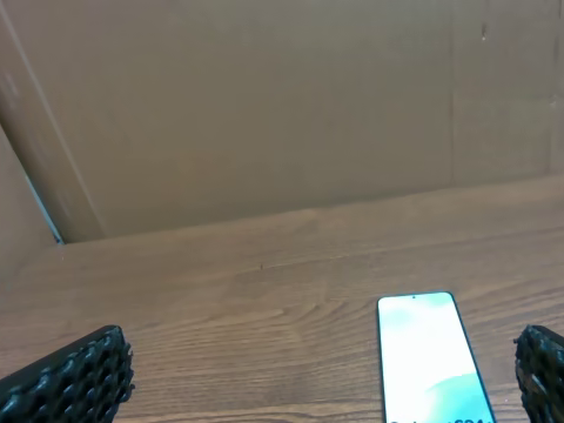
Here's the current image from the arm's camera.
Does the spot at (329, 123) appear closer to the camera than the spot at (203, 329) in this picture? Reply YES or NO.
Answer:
NO.
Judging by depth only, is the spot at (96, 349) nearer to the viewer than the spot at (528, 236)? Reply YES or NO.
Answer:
YES.
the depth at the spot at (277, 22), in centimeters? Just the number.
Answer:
54.6
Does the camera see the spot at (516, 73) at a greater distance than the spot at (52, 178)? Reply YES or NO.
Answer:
NO.
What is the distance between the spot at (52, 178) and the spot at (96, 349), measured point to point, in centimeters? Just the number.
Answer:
76.5
